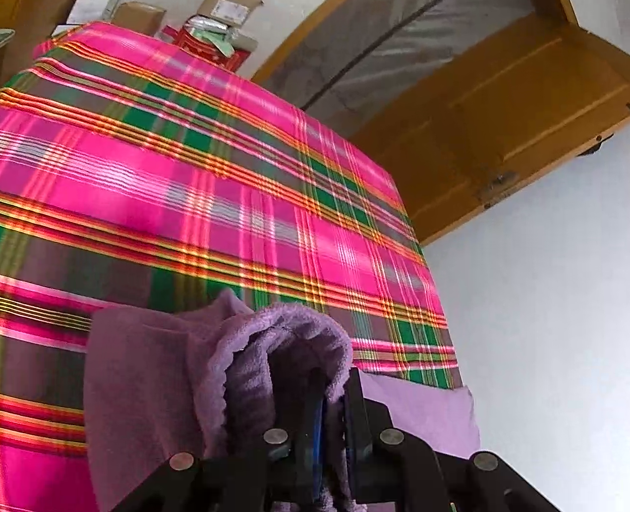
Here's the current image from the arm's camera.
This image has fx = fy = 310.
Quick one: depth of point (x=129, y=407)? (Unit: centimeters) 13.6
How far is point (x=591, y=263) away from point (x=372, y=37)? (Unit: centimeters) 156.1
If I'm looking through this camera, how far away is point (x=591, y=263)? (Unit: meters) 0.864
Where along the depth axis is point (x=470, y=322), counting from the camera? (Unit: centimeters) 123.3
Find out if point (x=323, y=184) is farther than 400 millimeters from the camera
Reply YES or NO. YES
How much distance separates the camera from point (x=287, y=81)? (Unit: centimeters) 156.4
